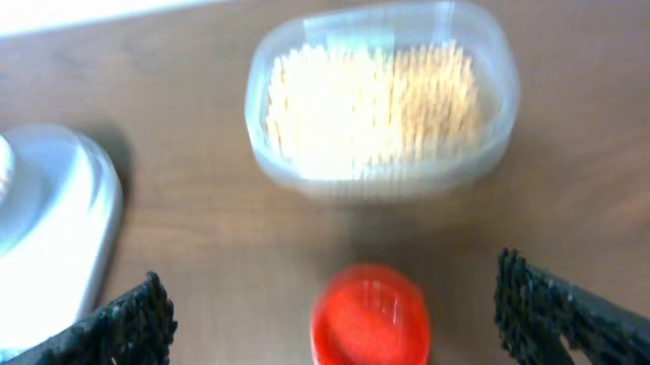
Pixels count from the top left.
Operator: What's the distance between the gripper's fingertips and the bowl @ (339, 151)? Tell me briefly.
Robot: Around 11.1cm, I'd say.
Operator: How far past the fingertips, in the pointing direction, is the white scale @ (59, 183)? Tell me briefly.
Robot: Estimated 14.9cm.
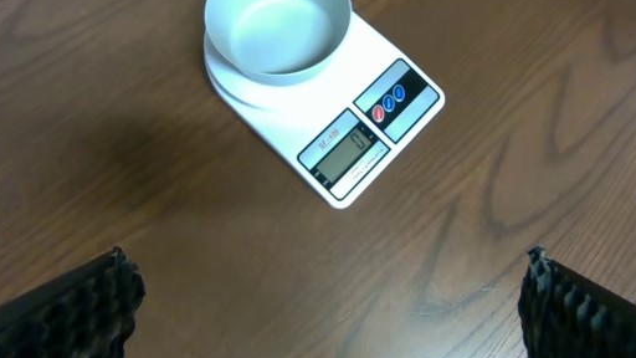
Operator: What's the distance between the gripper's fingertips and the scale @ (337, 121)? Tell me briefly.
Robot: Around 27.5cm, I'd say.
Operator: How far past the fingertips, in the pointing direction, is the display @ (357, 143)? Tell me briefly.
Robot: Estimated 25.4cm.
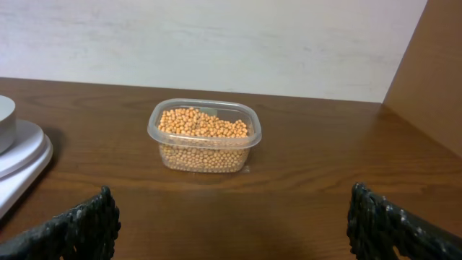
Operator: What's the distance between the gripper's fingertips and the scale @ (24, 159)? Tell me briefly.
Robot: Around 31.6cm, I'd say.
